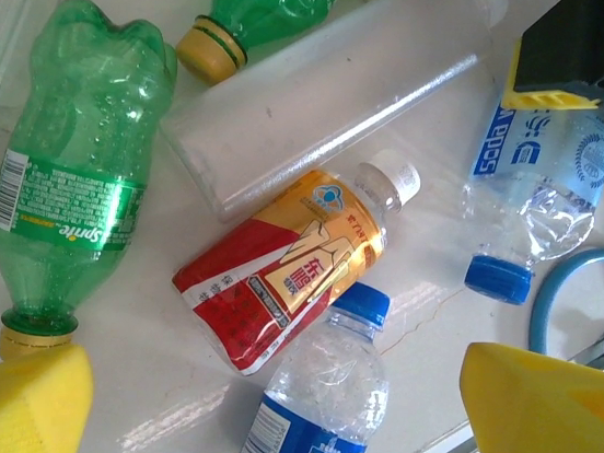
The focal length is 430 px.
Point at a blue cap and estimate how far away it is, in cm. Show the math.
Location: (502, 280)
Edges: (492, 298), (505, 260)
Apparent size = sqrt((505 - 492)^2 + (298 - 260)^2) = 40 px
Actual size ≈ 2.1 cm
Distance = focal length * actual size / apparent size = 430 * 2.1 / 40 = 22.6 cm
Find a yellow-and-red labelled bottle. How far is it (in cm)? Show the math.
Location: (262, 283)
Edges: (273, 201), (342, 291)
Apparent size = sqrt((342 - 273)^2 + (291 - 201)^2) = 113 px
Actual size ≈ 5.3 cm
Distance = focal length * actual size / apparent size = 430 * 5.3 / 113 = 20.2 cm
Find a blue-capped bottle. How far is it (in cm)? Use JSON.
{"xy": [536, 182], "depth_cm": 22.2}
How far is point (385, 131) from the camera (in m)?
0.264
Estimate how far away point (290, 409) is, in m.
0.197
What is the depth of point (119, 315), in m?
0.226
